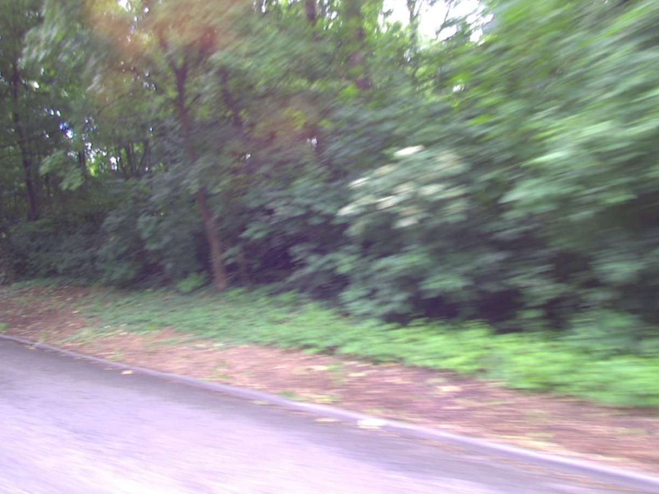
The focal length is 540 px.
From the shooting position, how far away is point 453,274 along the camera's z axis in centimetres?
610

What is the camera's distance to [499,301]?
22.2ft

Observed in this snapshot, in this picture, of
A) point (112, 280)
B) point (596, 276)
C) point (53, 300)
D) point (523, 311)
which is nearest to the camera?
point (596, 276)

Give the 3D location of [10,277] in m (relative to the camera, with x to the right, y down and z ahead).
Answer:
(-8.92, 0.83, 14.69)

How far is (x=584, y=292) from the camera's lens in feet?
19.9

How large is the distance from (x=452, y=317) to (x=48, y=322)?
7613mm

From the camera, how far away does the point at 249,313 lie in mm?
8404

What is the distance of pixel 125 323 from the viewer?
8959 millimetres

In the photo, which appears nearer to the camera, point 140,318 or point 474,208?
point 474,208

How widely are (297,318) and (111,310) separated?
15.0 feet

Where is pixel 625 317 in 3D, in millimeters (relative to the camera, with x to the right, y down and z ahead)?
(2675, 620, 5055)

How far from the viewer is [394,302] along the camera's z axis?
6.74 metres

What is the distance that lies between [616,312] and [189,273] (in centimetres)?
884

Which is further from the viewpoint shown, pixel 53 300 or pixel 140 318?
pixel 53 300

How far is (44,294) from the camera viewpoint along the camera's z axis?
41.8ft

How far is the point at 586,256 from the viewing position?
611 cm

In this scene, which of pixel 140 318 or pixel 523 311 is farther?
pixel 140 318

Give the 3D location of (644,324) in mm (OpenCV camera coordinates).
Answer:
(2847, 677, 5074)

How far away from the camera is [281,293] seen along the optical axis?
8982 mm

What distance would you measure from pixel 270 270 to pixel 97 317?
3580 millimetres

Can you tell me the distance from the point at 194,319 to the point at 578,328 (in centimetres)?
518

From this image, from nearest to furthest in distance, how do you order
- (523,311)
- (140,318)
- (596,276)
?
(596,276), (523,311), (140,318)

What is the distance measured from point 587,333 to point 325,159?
4.83 meters
